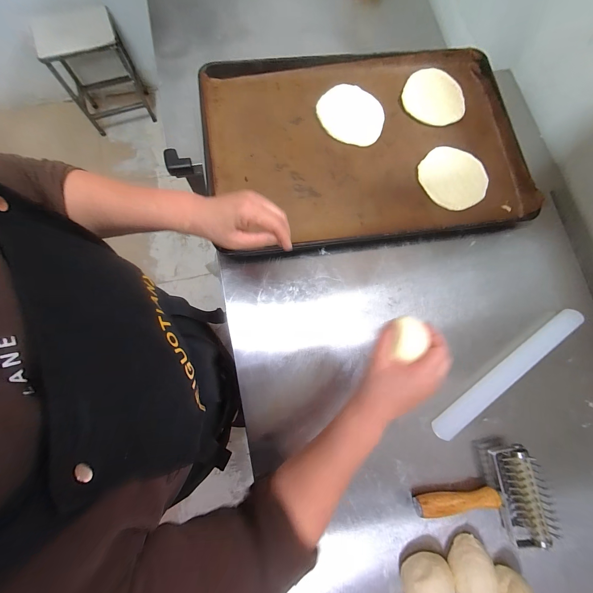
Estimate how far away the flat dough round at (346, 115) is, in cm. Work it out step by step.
Edge pixels: (316, 114), (384, 114)
Actual size ≈ 13.8 cm
Apparent size = 384 - 316 = 68 px
Focal length ≈ 280 px
Distance from the camera = focal length · actual size / apparent size = 280 · 13.8 / 68 = 56.8 cm
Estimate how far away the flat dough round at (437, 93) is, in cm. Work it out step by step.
Edge pixels: (401, 98), (464, 98)
Actual size ≈ 13.1 cm
Apparent size = 464 - 401 = 63 px
Distance from the camera = focal length · actual size / apparent size = 280 · 13.1 / 63 = 58.2 cm
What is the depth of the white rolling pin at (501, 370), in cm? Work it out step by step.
Edge pixels: (435, 435), (577, 310)
Actual size ≈ 31.1 cm
Apparent size = √((577 - 435)² + (435 - 310)²) = 189 px
Distance from the camera = focal length · actual size / apparent size = 280 · 31.1 / 189 = 46.1 cm
